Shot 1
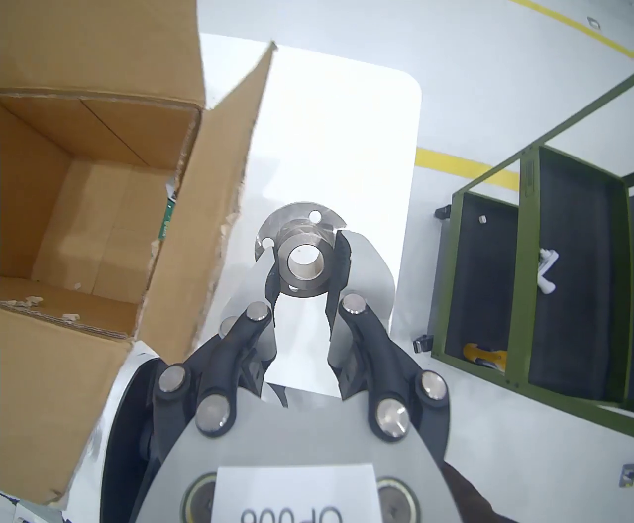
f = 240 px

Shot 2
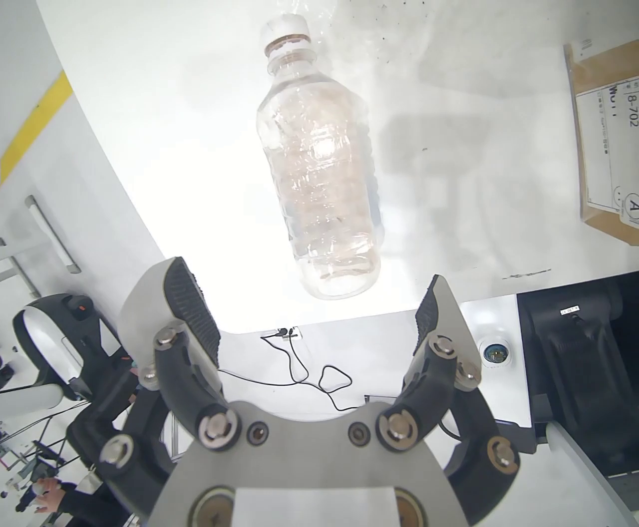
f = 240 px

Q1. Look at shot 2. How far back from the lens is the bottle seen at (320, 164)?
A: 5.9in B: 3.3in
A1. A

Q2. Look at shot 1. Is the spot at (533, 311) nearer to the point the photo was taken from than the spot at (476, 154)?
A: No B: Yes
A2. B

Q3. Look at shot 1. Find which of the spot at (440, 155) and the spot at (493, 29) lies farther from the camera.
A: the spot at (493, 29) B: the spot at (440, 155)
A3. A

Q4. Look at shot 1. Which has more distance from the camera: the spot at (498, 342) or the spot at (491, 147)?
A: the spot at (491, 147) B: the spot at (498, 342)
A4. A

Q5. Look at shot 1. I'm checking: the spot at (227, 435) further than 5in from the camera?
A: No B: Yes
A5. A

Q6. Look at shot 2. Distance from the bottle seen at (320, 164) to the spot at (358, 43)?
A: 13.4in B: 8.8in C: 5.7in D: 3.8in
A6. D

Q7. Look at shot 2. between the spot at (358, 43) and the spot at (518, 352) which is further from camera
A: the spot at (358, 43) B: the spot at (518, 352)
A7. B

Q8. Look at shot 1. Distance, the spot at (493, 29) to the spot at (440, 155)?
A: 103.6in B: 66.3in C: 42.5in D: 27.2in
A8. C

